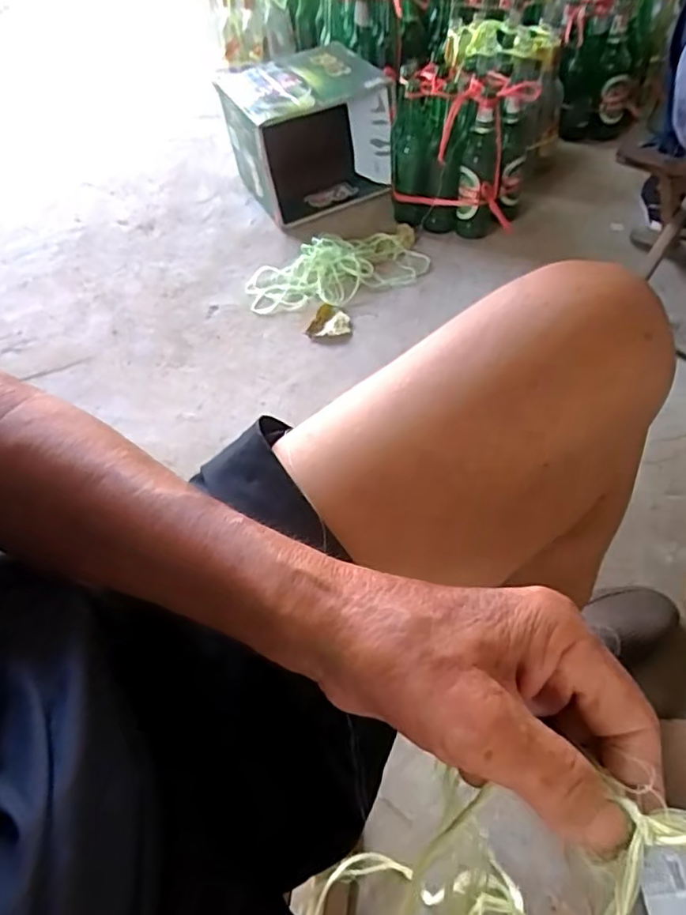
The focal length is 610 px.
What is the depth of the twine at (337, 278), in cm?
122.2
